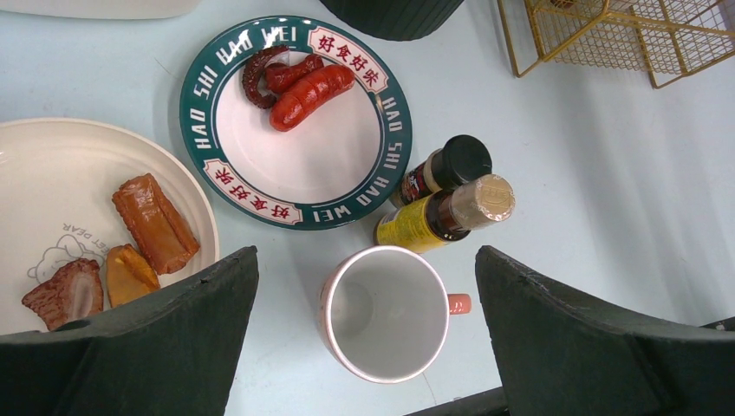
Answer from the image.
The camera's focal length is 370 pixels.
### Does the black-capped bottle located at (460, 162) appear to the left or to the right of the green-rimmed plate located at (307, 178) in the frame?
right

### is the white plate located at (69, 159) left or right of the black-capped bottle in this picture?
left

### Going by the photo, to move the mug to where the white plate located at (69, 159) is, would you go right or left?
left

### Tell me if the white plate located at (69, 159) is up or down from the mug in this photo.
up

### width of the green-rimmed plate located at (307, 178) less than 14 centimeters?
No

